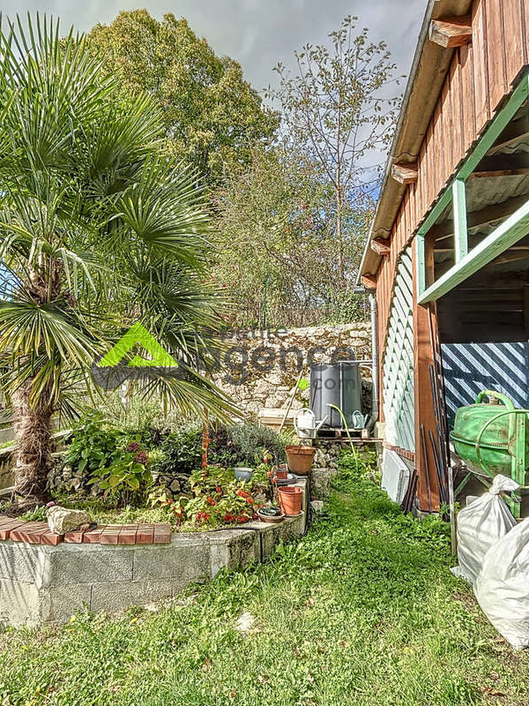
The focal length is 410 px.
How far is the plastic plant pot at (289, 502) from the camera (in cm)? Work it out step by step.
Endpoints: (290, 485), (290, 516)
Physical span ~ 24.3 cm
Apparent span = 516 - 485 = 31 px
Depth = focal length * physical span / apparent span = 410 * 24.3 / 31 = 321.4 cm
